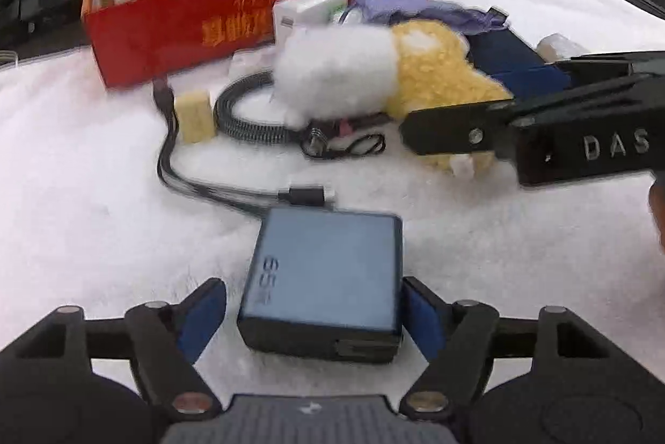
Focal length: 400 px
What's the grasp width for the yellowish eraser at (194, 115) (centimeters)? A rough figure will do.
~2 cm
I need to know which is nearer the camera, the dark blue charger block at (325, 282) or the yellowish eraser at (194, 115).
the dark blue charger block
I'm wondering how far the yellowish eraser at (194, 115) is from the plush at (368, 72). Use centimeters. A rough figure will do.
~11 cm
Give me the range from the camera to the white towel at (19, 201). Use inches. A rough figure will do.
~8 in
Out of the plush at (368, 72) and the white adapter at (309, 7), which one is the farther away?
the white adapter
